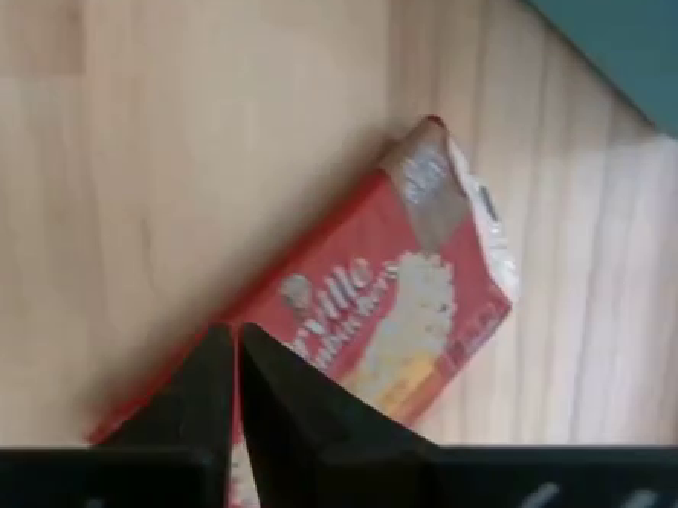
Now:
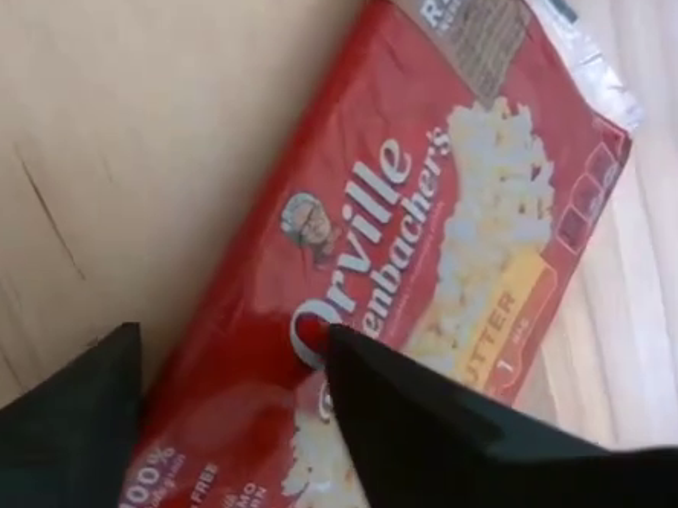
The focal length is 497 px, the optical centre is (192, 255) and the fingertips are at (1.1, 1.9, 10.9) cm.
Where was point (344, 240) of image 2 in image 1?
[314, 311]
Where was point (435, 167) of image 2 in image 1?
[384, 284]
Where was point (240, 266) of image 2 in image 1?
[246, 306]
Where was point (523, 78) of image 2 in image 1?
[453, 246]
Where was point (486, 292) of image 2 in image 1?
[391, 374]
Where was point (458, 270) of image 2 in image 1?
[378, 355]
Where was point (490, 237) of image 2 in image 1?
[403, 340]
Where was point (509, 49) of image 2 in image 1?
[450, 226]
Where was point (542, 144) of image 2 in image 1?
[453, 291]
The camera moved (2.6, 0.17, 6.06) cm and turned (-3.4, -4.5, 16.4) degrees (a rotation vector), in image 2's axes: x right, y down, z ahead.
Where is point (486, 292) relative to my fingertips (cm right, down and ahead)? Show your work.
Same point in image 1: (391, 374)
Lens distortion: small
Corrected for the turn = (391, 374) rotated by (3.4, 4.5, -16.4) degrees = (458, 279)
Disparity in x = 458 - 486 = -28 px
Pixels from centre = 458 - 192 = 266 px
Depth = (focal length × move right - pixels from centre × move ahead) / disparity = (497 × 2.6 - 266 × 6.06) / (-28) = (1292.2 - 1611.96) / (-28) = -319.76 / (-28) = 11.4 cm
Right of the camera = (x - centre x) × depth / focal length = (486 - 192) × 11.4 / 497 = 6.7 cm
Down from the camera = (y - centre y) × depth / focal length = (292 - 255) × 11.4 / 497 = 0.8 cm
Offset = (right, down, depth) - fingertips = (6.7, 0.8, 11.4) - (1.1, 1.9, 10.9) = (5.6, -1.1, 0.5) cm
Between the fingers? no
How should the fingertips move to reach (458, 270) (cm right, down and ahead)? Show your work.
Same point in image 1: (378, 355)
Lens distortion: small, but there's too little parallax to triangulate reliably
Depth ≈ 11.8 cm
Right of the camera = (x - centre x) × depth / focal length = (458 - 192) × 11.8 / 497 = 6.3 cm
Down from the camera = (y - centre y) × depth / focal length = (270 - 255) × 11.8 / 497 = 0.4 cm
Offset = (right, down, depth) - fingertips = (6.3, 0.4, 11.8) - (1.1, 1.9, 10.9) = (5.2, -1.5, 0.9) cm
Between the fingers? no
